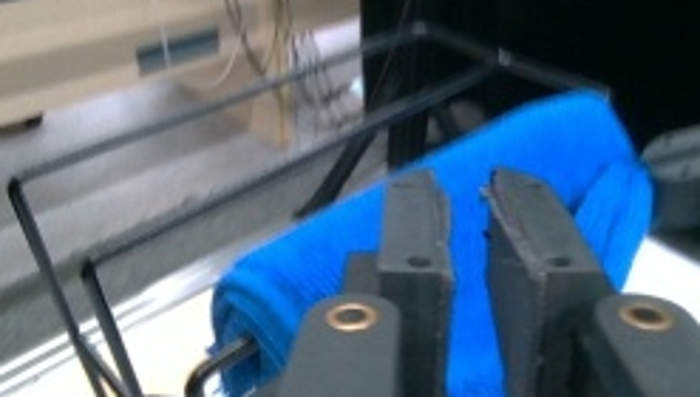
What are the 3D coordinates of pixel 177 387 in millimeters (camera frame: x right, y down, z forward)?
(-127, 140, 470)

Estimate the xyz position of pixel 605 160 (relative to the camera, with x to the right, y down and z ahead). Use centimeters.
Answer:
(9.1, -1.4, 21.2)

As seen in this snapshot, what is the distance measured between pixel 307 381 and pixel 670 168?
0.18 m

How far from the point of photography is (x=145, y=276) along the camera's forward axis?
4.778 feet

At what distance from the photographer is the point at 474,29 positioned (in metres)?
1.58

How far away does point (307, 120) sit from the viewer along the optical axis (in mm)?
1940

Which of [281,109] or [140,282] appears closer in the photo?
[140,282]

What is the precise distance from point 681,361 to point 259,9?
63.92 inches

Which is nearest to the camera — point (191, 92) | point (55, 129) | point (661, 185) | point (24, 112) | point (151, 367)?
point (661, 185)

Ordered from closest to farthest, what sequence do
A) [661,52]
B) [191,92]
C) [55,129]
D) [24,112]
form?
1. [661,52]
2. [24,112]
3. [55,129]
4. [191,92]

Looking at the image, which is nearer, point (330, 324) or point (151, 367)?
point (330, 324)

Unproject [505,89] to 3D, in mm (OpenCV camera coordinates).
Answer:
(379, -265, 1460)

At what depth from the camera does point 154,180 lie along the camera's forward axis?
1.73 metres

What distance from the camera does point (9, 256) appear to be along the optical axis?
4.854 ft

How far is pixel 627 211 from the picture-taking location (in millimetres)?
194

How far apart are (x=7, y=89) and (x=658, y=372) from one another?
145.8 cm

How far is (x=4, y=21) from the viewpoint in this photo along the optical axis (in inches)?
48.62

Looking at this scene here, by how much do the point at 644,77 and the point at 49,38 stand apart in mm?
1254

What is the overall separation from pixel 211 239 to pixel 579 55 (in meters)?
1.00

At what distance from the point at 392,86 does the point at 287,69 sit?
339 millimetres

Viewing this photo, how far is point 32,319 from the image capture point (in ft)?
4.37

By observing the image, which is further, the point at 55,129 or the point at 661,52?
the point at 55,129

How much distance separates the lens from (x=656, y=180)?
0.20 m
